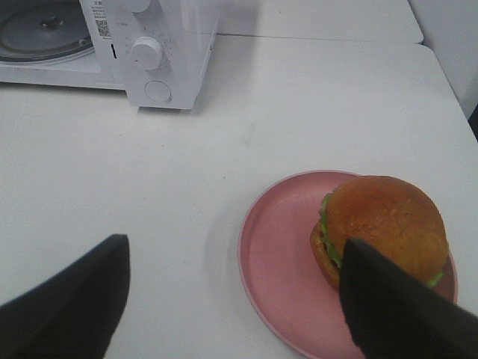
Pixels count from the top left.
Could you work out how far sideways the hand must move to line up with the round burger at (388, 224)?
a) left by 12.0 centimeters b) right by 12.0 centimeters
b
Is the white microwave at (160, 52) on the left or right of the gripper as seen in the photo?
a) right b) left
b
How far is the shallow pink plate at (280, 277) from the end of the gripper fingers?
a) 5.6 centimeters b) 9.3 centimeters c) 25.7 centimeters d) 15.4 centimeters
c
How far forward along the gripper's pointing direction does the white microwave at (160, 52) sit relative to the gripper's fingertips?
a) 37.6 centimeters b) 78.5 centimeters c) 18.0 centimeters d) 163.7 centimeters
a
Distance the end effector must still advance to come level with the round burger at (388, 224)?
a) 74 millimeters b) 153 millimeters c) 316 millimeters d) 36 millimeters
b
